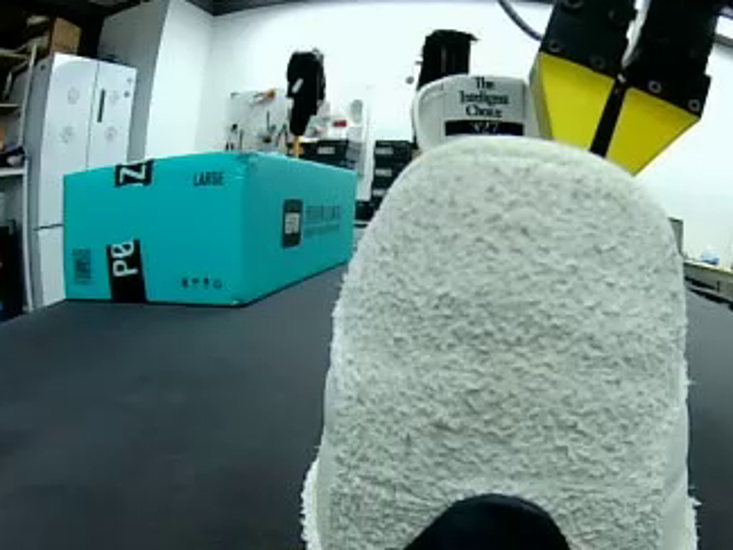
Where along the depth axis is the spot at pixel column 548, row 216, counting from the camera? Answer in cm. About 6.6 cm.
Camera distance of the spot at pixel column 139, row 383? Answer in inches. About 11.0 in.
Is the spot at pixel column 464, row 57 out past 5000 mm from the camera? no
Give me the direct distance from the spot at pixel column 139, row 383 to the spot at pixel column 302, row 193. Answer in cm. Estimated: 36.7 cm.
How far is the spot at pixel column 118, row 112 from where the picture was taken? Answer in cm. The depth is 299.0 cm.
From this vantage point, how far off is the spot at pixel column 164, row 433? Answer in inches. Somewhere near 8.6 in.
